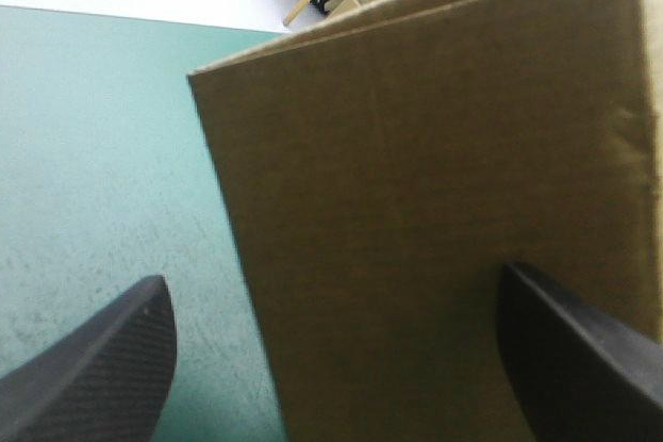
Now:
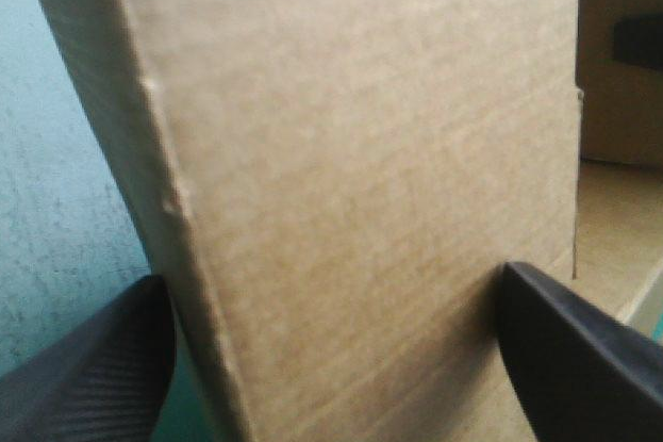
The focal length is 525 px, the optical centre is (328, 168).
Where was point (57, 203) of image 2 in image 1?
out of view
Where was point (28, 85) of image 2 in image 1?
out of view
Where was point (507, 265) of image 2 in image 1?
on the gripper
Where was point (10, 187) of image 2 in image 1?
out of view
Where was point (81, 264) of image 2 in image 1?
out of view
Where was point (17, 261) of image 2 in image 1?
out of view
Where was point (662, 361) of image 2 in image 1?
on the gripper
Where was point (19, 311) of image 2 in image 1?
out of view
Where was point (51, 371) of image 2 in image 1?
on the gripper
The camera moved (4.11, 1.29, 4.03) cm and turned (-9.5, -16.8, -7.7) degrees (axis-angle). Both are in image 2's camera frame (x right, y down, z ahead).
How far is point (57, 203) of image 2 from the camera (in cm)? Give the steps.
Match in image 1: out of view, so can't triangulate
Depth: about 34.9 cm
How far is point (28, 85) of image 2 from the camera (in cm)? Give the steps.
Match in image 1: out of view, so can't triangulate
Depth: about 37.9 cm
